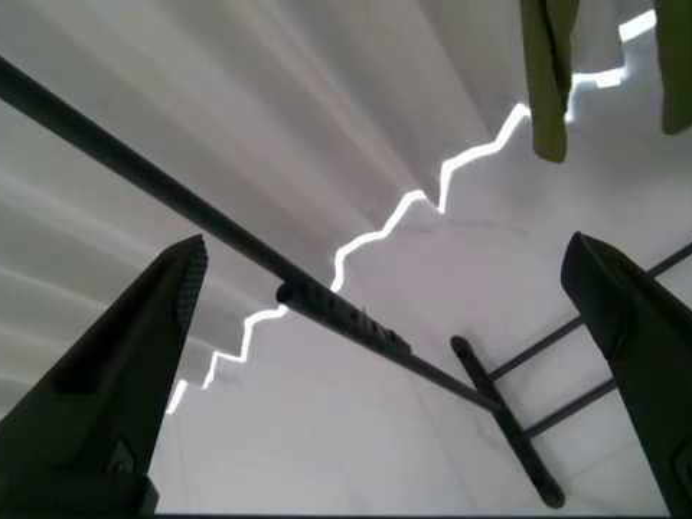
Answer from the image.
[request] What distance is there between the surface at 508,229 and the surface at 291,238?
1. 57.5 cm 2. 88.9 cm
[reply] 1.
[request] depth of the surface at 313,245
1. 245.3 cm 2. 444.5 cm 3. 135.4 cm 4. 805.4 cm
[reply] 3.
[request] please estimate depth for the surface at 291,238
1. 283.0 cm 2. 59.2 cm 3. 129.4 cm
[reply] 3.
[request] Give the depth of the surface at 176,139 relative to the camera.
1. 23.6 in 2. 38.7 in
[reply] 2.
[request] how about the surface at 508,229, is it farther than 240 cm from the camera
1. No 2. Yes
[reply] 1.
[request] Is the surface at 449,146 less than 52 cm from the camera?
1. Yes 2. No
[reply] 2.
